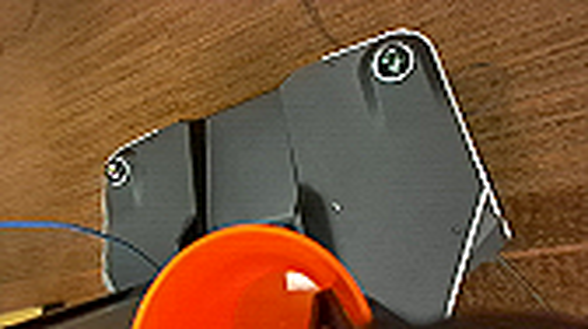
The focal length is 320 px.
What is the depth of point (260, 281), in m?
0.159
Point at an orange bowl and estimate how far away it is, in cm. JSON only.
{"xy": [236, 271], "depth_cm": 15.2}
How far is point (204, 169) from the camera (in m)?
0.587
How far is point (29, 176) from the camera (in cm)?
104.8
